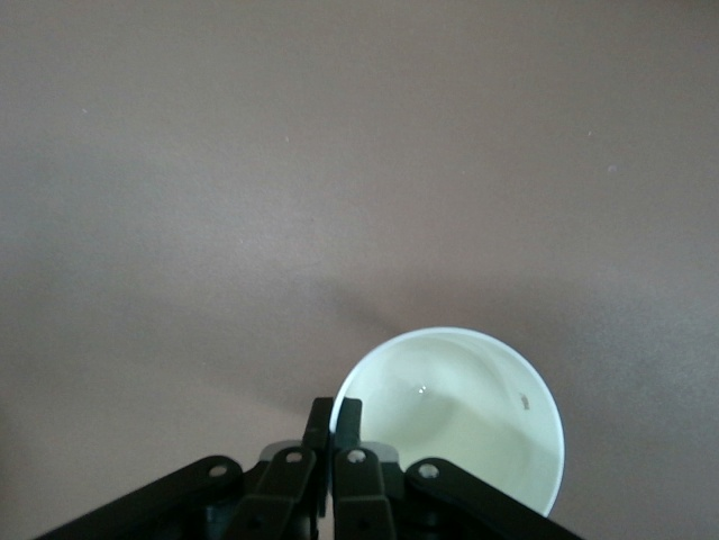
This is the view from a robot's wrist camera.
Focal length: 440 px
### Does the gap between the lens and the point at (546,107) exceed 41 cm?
no

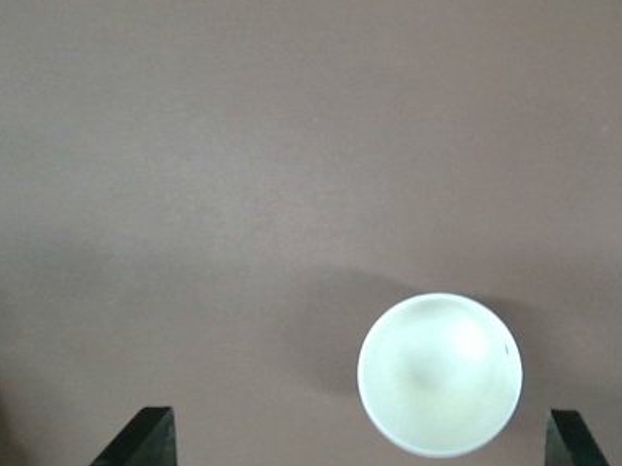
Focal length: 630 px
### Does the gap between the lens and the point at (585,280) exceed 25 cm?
yes

